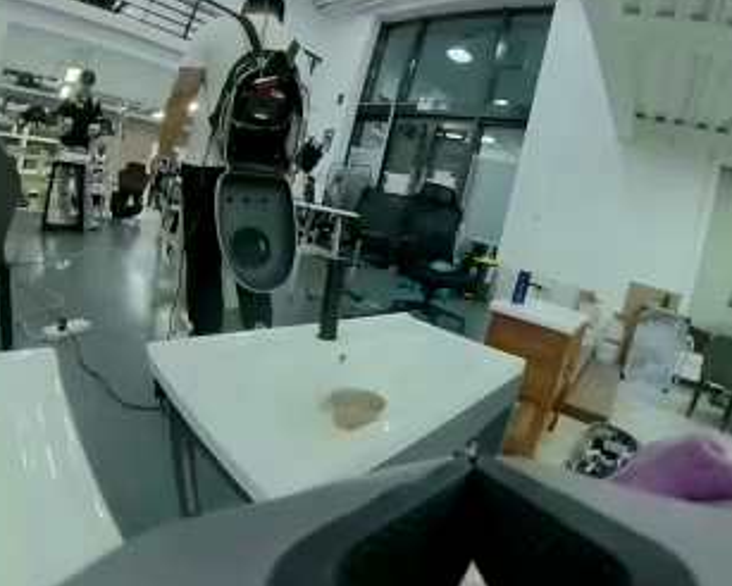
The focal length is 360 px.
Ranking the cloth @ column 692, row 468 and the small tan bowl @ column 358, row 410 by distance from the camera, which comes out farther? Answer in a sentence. The small tan bowl is further away.
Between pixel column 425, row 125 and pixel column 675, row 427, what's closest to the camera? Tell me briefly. Pixel column 675, row 427.
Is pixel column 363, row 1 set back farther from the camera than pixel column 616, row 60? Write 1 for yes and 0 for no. 1
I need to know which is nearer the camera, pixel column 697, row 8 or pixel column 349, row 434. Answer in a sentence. It looks like pixel column 349, row 434 is nearer.
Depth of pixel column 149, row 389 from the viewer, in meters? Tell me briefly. 1.23 m.
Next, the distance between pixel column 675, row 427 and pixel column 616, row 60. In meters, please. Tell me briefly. approx 2.41 m
